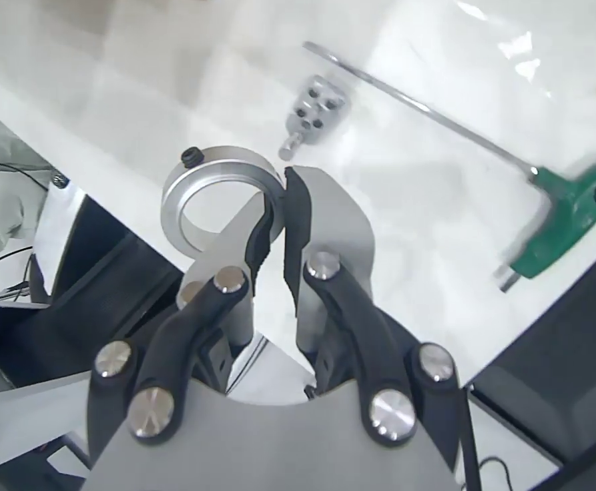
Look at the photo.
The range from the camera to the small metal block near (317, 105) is 18.2 centimeters.
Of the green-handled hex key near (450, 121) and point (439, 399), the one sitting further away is the green-handled hex key near (450, 121).
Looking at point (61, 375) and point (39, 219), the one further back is point (39, 219).
